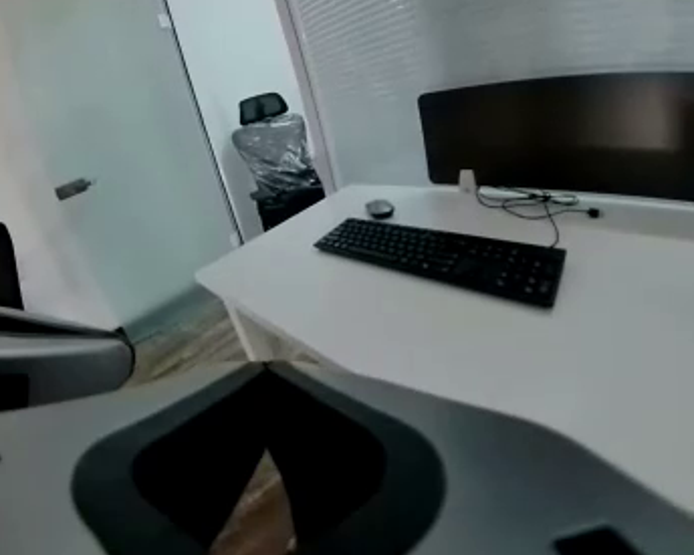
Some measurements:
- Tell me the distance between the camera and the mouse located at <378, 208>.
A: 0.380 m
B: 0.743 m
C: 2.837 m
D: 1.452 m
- B
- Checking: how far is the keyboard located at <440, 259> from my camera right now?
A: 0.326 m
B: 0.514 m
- B
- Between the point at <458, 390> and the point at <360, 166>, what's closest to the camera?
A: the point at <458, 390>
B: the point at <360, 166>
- A
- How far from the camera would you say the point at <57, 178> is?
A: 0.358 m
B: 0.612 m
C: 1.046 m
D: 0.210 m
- C
